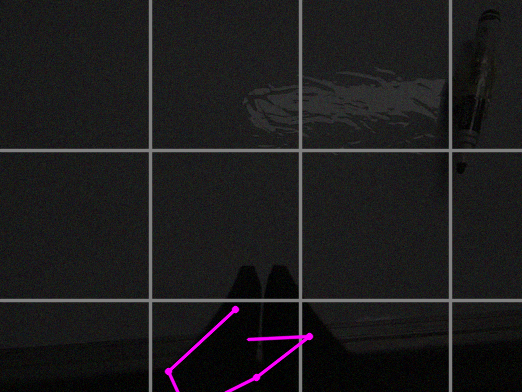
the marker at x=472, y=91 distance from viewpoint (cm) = 27.9
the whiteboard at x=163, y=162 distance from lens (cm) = 28.1
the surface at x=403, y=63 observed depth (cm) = 31.1
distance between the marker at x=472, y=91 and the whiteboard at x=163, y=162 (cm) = 21.6
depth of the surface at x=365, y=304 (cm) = 26.6
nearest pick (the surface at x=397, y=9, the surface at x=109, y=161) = surface at x=109, y=161
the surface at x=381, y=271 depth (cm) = 27.1
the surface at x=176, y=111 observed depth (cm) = 29.2
